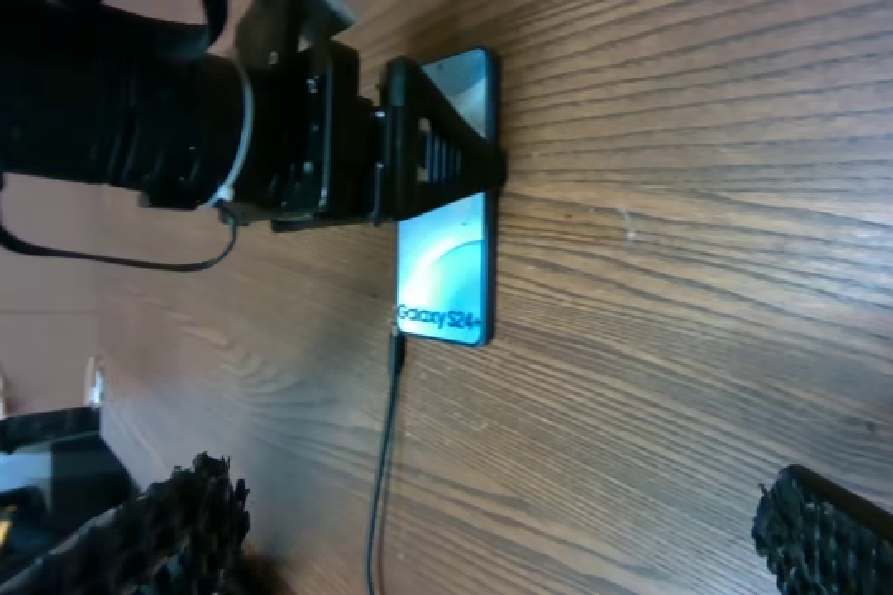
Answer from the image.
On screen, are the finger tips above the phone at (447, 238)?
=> No.
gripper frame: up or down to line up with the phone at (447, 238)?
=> Down.
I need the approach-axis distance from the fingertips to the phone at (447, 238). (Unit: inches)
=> 8.2 inches.
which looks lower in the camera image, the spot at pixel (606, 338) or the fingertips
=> The fingertips.
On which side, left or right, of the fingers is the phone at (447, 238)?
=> Left.
